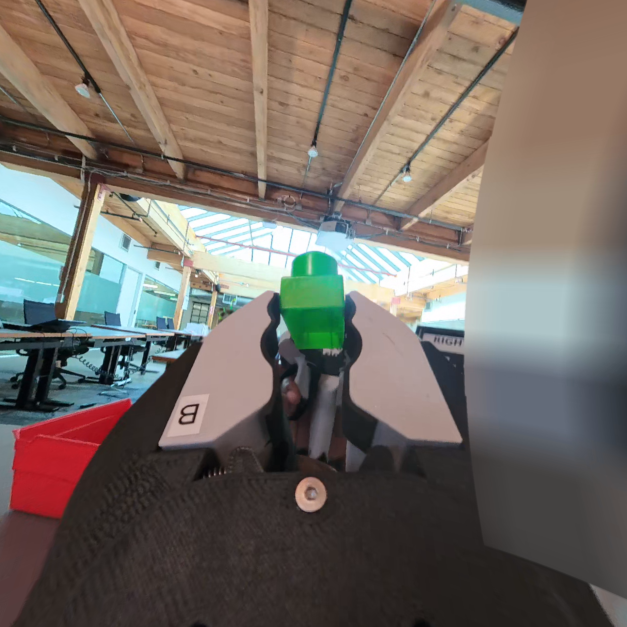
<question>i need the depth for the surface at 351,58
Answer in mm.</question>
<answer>2304 mm</answer>
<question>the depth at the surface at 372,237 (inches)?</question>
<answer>177.7 in</answer>
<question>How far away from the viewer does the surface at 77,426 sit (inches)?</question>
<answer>17.0 in</answer>
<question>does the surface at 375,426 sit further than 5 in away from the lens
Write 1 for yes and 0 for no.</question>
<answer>0</answer>
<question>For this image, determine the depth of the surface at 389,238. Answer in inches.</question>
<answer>180.3 in</answer>
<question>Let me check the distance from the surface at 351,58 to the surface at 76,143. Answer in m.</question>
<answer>3.727 m</answer>
